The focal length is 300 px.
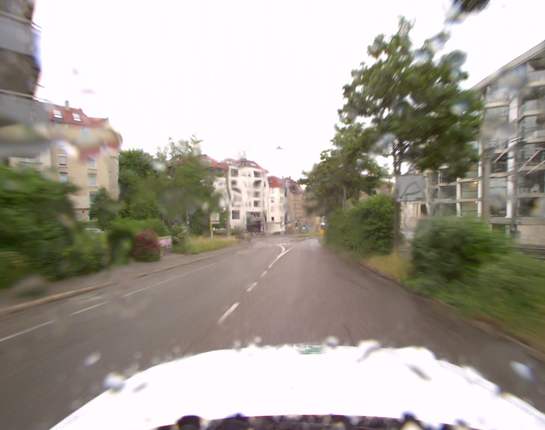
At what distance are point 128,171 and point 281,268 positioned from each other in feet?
212

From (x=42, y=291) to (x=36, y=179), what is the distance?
12.4 ft

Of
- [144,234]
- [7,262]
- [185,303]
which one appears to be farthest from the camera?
[144,234]

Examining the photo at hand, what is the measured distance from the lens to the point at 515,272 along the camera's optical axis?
181 inches

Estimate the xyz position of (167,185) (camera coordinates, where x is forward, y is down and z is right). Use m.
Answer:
(43.04, -3.89, -14.04)

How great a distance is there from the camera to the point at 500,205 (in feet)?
123

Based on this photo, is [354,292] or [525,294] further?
[354,292]

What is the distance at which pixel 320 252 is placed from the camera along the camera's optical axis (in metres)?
23.9

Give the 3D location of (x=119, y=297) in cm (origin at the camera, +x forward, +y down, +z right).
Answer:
(845, 221, -407)

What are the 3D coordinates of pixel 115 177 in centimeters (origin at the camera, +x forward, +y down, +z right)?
(6505, -746, -3130)

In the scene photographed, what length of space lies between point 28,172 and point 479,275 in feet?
44.9

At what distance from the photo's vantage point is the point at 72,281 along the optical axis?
10903 millimetres

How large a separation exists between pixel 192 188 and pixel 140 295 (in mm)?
31090

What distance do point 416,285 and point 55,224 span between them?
1121cm

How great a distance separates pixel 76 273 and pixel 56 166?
180ft

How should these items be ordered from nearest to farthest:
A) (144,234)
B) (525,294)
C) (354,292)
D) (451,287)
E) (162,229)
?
(525,294), (451,287), (354,292), (144,234), (162,229)

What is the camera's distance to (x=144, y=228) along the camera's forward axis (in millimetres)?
16935

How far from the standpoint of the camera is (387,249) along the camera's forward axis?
13888mm

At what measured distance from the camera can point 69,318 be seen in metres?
6.33

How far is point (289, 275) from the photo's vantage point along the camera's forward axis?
11.6 metres

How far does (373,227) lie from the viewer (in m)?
13.9

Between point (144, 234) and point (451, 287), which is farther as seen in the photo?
point (144, 234)

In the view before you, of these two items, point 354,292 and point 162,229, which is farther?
point 162,229
